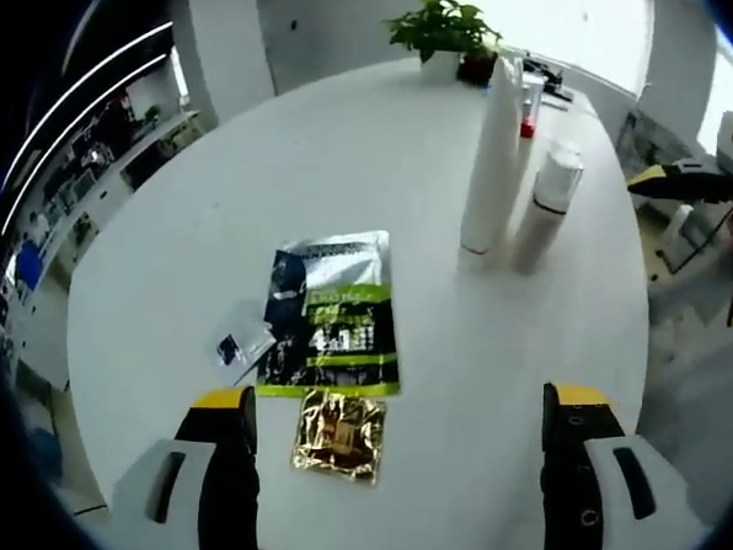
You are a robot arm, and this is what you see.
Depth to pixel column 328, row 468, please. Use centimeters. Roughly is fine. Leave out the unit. 14
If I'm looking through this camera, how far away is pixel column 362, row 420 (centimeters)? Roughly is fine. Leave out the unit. 16
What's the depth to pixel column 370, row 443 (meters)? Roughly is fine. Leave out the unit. 0.15
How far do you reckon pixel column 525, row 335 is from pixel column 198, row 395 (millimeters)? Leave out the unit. 292
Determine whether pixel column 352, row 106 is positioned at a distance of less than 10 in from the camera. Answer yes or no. No.
